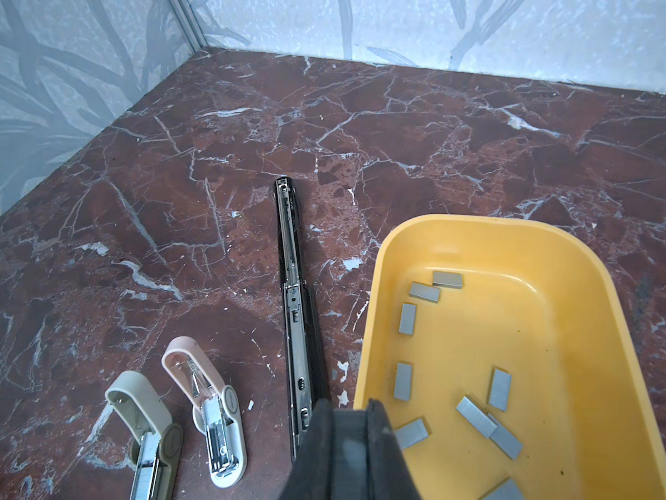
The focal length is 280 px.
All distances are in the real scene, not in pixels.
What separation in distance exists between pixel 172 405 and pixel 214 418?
60mm

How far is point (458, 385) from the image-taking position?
225 millimetres

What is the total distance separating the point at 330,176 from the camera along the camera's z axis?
381 mm

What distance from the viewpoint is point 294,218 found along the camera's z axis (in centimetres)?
31.7

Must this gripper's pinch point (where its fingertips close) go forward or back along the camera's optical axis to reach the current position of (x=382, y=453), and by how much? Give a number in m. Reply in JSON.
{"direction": "back", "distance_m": 0.026}

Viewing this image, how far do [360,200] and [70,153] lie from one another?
58.6cm

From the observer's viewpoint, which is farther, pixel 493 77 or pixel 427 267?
pixel 493 77

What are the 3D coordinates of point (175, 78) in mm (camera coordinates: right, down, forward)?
(-326, -333, 603)

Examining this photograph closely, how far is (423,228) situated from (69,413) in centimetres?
37.0

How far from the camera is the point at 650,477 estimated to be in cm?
13.9

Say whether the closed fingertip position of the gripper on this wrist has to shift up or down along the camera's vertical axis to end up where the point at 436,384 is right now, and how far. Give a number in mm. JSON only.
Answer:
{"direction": "down", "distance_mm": 53}

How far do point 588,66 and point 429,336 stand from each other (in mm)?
459

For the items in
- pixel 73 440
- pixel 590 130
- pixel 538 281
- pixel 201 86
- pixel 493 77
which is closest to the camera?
pixel 538 281

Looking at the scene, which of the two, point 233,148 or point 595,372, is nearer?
point 595,372

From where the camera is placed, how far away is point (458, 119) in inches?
15.49

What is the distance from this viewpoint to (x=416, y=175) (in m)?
0.354

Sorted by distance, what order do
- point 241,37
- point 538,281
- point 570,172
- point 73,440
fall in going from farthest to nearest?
point 241,37
point 570,172
point 73,440
point 538,281

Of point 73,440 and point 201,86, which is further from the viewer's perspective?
point 201,86

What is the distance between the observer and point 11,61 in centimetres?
47.2

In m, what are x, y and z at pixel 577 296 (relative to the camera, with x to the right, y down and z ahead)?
(0.190, 0.034, 0.208)

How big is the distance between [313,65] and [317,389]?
532 millimetres

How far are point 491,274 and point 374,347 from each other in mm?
146

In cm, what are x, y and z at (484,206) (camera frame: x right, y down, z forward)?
(17.3, -4.6, 31.3)

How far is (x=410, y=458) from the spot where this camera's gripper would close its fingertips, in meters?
0.158

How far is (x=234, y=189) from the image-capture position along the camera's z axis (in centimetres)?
39.9

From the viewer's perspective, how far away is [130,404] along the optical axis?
225 millimetres

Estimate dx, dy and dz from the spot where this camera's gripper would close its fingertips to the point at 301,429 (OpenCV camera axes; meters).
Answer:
(-0.026, 0.072, 0.113)
